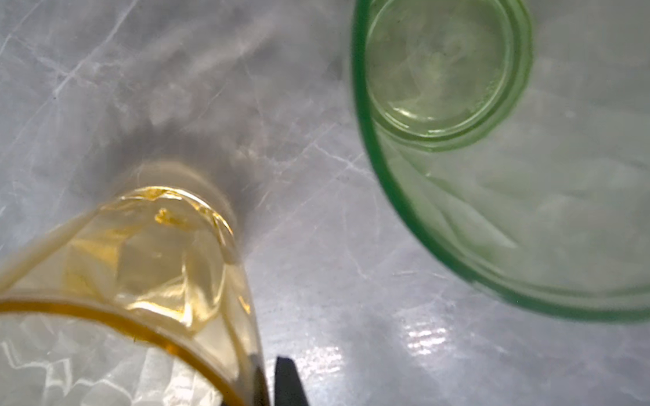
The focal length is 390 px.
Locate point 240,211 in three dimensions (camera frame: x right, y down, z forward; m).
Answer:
(-0.035, 0.003, 0.159)

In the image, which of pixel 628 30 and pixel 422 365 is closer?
pixel 628 30

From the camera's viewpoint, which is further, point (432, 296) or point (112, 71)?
point (432, 296)

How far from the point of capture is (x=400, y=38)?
0.144 m

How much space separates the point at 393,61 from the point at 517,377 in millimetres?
136

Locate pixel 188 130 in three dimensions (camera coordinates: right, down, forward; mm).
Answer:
(-54, -27, 148)

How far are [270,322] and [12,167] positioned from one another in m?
0.127

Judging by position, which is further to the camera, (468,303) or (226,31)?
(468,303)

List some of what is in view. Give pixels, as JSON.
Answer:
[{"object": "short amber glass", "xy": [39, 392]}, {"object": "green glass", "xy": [582, 122]}]

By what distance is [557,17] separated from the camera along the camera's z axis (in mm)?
148

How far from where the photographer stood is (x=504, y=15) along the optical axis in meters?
0.145

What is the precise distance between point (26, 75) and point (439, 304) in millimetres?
190

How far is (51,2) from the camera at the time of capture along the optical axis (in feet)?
0.421

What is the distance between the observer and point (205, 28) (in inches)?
5.41

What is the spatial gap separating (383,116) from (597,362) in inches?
5.22

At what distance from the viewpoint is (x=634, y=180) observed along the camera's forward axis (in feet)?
0.553

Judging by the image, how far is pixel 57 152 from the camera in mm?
145

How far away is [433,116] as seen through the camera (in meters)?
0.154
